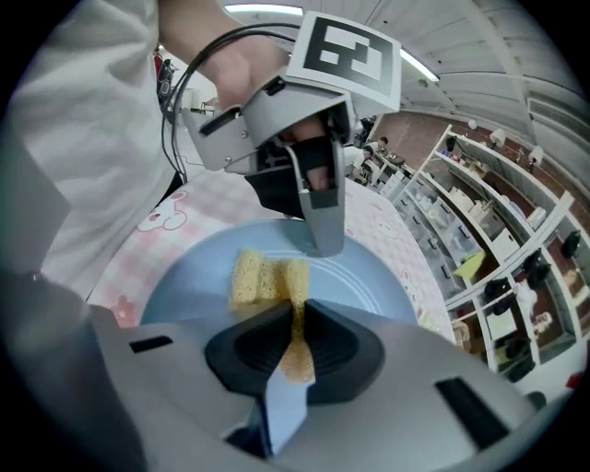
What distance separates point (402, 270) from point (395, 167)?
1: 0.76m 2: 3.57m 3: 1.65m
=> 2: 3.57m
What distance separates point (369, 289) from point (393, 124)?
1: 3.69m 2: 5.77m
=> 2: 5.77m
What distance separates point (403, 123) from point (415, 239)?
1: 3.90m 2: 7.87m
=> 1: 3.90m
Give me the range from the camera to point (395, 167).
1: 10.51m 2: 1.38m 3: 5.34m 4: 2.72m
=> 4: 2.72m
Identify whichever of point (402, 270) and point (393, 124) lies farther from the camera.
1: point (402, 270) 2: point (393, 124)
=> 2: point (393, 124)
